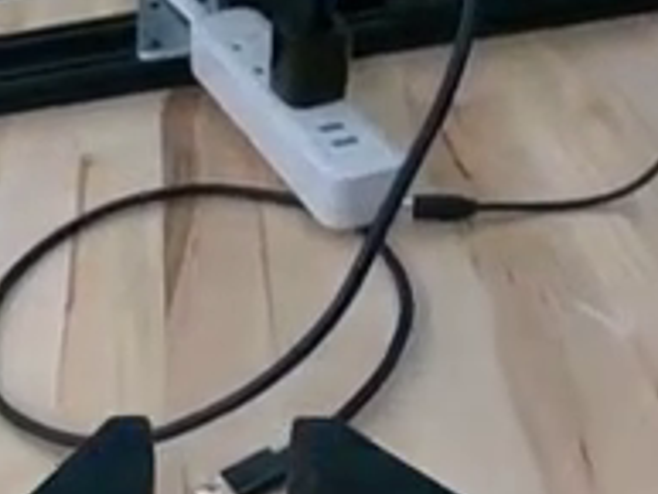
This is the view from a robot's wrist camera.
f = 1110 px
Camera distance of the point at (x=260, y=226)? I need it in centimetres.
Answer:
About 54.3 centimetres
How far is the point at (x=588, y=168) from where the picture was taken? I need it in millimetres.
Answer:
About 560 millimetres
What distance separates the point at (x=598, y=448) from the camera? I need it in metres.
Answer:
About 0.420 metres
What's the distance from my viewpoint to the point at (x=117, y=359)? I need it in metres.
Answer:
About 0.474 metres
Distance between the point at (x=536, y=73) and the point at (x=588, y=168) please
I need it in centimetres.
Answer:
About 9.5 centimetres
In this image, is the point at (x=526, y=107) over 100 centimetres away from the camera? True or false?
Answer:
False
